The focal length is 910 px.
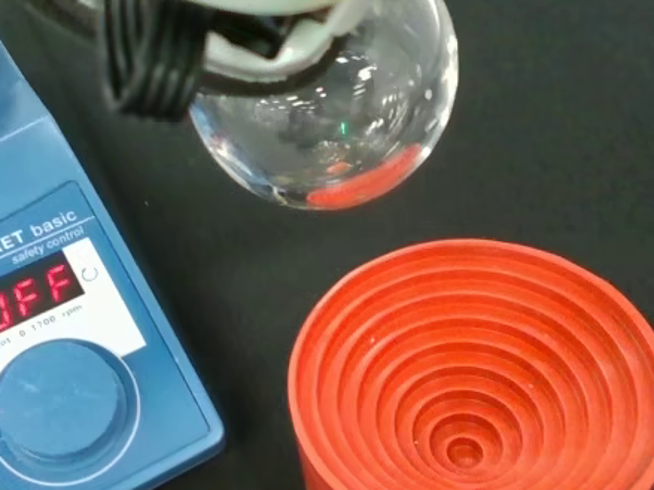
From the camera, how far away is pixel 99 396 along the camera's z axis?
0.239 m

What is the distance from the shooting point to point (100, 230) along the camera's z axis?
0.913 ft

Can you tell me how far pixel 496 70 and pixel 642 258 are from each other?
0.117m

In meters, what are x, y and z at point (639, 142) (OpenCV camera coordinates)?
(0.122, -0.040, 0.369)

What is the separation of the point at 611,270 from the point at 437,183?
7.3 centimetres

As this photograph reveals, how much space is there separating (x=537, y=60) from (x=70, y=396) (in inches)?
10.32

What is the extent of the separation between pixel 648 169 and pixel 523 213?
55 millimetres

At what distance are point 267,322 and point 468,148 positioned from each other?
0.382ft

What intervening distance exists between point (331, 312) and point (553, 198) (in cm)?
13.4

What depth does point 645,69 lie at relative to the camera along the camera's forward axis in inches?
15.77

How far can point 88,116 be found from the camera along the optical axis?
1.284ft

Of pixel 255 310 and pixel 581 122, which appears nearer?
pixel 255 310

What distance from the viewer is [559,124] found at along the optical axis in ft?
1.240

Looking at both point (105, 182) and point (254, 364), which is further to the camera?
point (105, 182)

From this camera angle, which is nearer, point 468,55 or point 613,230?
point 613,230

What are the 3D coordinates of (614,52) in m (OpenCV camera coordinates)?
(0.124, -0.083, 0.410)

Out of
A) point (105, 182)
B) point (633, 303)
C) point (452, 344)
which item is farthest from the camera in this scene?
point (105, 182)

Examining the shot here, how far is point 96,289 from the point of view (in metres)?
0.266

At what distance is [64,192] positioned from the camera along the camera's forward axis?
0.936 feet

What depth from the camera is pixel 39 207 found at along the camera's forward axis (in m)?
0.282

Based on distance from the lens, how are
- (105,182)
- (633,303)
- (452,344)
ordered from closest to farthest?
(452,344)
(633,303)
(105,182)

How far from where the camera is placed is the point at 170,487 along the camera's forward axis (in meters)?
0.268

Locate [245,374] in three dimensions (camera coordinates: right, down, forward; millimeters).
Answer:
(-27, 43, 297)
